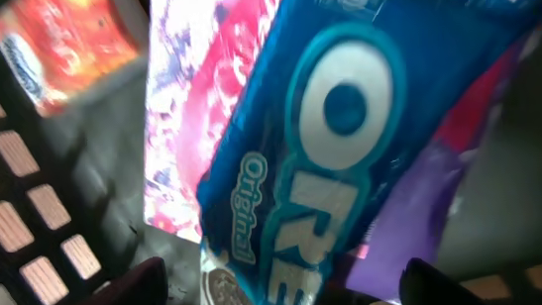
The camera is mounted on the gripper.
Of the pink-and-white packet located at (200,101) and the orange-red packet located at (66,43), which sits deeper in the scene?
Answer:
orange-red packet
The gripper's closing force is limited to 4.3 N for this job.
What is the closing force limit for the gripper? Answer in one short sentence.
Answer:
The closing force limit is 4.3 N.
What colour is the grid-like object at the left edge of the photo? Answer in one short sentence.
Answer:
The grid-like object is black.
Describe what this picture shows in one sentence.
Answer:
A blue Oreo Original pack lies over pink-and-white and purple packaging, with an orange-red packet at the upper left and a black grid-like object at the left edge.
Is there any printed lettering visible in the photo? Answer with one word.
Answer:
Yes
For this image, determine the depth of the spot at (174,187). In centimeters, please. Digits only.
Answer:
13.3
